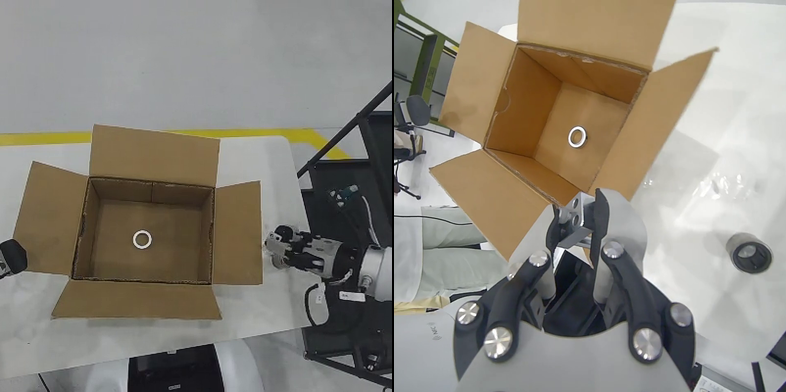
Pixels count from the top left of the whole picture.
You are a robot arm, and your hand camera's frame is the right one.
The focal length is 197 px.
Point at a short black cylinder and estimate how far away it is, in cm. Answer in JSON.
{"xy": [750, 256], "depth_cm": 28.0}
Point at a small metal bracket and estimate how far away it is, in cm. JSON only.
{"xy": [575, 206], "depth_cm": 12.3}
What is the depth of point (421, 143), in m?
2.453
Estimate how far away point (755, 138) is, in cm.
30.9
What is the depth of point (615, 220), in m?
0.093
